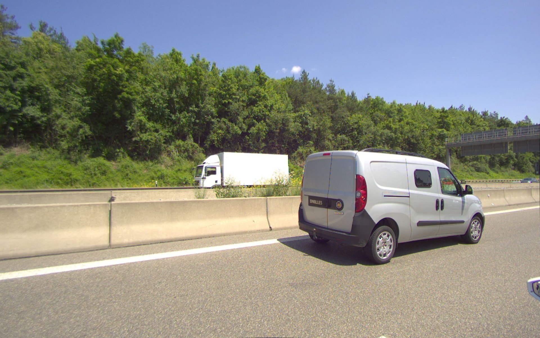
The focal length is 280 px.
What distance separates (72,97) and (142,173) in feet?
31.9

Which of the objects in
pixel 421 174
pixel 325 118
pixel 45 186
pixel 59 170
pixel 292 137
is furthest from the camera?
pixel 325 118

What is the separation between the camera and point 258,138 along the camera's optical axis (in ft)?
141

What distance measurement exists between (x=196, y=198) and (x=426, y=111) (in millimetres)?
74762

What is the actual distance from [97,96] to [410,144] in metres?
56.8

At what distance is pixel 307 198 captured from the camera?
5159 millimetres

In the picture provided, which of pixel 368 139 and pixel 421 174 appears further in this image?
pixel 368 139

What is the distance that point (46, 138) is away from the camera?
29.0 meters

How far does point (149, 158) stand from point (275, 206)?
29672 millimetres

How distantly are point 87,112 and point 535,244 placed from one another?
37.7 metres

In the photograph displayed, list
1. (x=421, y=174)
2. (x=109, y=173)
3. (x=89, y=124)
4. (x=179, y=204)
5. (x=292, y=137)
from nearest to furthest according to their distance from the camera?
(x=421, y=174), (x=179, y=204), (x=109, y=173), (x=89, y=124), (x=292, y=137)

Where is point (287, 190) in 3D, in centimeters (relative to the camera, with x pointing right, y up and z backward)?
(52, -62, -925)

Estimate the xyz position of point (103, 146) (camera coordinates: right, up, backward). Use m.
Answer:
(-19.59, 2.69, -32.18)

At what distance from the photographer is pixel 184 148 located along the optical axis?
3707 centimetres

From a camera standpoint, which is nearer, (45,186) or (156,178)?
(45,186)

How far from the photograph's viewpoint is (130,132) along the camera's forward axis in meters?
32.3

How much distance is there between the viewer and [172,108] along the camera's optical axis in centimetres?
3989

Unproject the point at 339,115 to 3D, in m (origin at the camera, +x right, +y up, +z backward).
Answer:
(12.62, 9.91, -51.43)

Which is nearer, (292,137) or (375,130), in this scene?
(292,137)

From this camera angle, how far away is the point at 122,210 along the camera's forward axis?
5.51 metres

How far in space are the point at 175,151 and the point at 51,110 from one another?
12.9 metres

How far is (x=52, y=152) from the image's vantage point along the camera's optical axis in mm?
27904

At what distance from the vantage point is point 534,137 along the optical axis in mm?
42838
